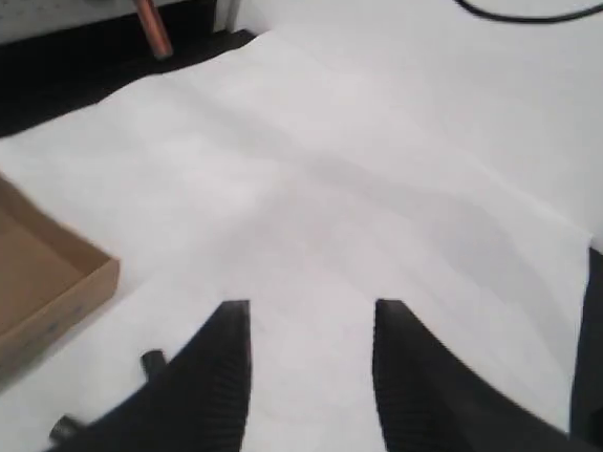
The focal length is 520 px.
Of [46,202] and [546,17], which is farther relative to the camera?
[546,17]

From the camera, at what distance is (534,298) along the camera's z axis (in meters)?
0.642

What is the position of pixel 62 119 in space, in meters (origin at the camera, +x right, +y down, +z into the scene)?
(-0.264, -0.118, 0.572)

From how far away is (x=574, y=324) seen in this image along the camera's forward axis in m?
0.633

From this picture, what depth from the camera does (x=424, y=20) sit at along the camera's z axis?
677 millimetres

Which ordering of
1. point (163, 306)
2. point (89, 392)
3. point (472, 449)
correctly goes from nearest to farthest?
point (472, 449)
point (89, 392)
point (163, 306)

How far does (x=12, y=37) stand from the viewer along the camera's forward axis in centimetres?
55.0

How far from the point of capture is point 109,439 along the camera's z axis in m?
0.068

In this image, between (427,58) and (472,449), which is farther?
(427,58)

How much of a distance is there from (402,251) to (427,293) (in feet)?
0.198

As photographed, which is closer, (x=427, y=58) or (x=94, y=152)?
(x=94, y=152)

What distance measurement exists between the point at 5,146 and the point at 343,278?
367 mm

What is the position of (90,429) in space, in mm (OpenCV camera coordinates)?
(-28, 27, 71)

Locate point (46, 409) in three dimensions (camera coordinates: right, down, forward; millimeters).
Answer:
(-177, 127, 373)

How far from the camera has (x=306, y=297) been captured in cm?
52.1

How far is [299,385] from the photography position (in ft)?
1.488

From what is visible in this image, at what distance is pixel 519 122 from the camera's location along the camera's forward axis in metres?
0.692

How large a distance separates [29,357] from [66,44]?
0.388 meters

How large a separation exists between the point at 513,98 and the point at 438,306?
306mm

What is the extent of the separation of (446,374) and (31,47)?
0.622m

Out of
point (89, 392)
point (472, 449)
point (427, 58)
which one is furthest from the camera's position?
point (427, 58)

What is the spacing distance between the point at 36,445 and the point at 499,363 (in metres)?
0.429

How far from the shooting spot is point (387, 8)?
69.1 centimetres
